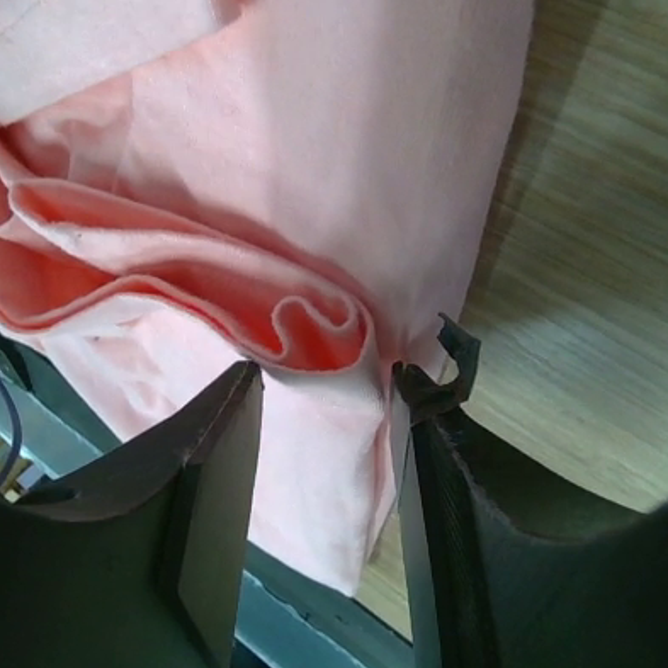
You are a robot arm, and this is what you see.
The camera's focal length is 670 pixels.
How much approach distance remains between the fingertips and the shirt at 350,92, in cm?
The shirt at 350,92: 1.3 centimeters.
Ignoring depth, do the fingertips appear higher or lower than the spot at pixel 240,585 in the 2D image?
The fingertips are higher in the 2D image.
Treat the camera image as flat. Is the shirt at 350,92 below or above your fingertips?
In the camera image, the shirt at 350,92 is above the fingertips.
